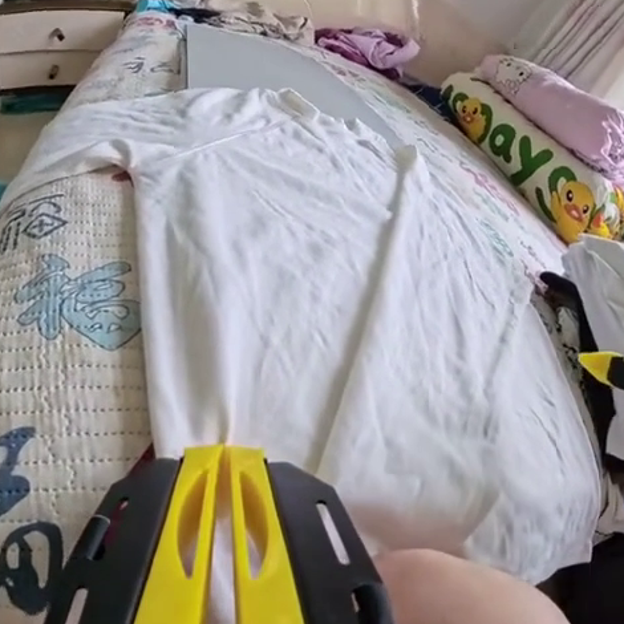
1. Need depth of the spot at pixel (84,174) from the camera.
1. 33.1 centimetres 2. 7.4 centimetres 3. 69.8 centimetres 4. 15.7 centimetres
1. 33.1 centimetres
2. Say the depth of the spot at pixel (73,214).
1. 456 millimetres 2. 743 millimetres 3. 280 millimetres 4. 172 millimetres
3. 280 millimetres
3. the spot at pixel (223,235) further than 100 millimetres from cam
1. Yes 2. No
1. Yes
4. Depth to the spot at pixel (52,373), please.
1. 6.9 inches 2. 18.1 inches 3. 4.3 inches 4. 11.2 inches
1. 6.9 inches
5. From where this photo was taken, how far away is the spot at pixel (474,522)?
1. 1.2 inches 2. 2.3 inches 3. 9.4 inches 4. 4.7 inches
3. 9.4 inches
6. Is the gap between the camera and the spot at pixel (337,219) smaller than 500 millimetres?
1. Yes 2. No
1. Yes
